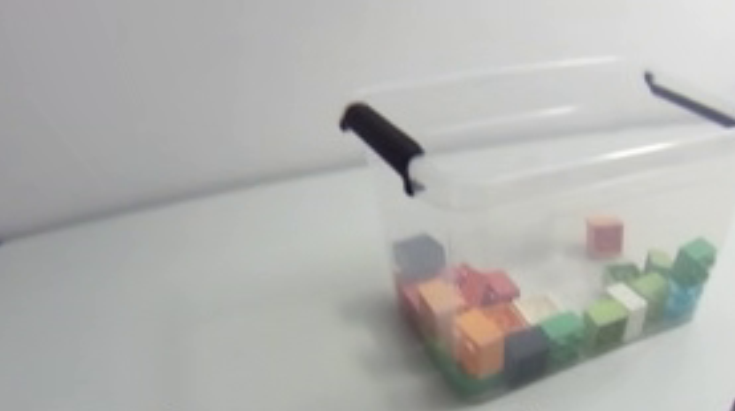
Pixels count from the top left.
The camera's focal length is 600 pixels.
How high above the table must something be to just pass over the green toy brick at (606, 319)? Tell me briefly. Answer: Its top is 5.2 centimetres up.
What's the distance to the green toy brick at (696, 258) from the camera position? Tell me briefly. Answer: About 39.7 centimetres.
